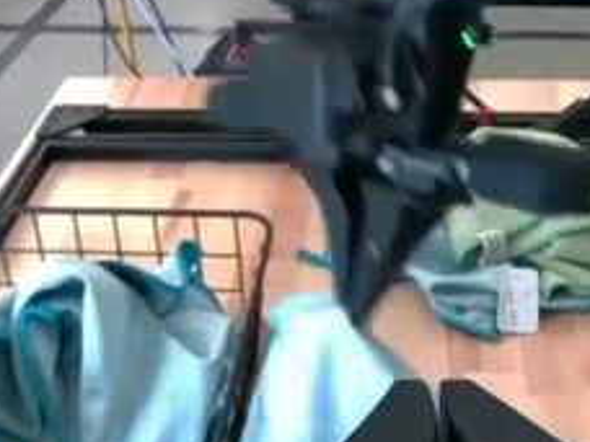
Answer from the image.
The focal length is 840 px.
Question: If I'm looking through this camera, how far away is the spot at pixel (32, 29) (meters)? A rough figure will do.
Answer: 3.40 m.

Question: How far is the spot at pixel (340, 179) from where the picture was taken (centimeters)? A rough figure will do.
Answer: 38 cm.

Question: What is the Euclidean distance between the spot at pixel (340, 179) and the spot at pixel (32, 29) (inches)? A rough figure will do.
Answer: 129 in.

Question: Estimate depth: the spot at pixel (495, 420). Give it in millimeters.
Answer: 88 mm.

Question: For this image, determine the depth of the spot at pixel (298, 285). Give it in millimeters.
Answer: 701 mm.

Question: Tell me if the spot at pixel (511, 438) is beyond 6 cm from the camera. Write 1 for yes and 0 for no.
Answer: 1

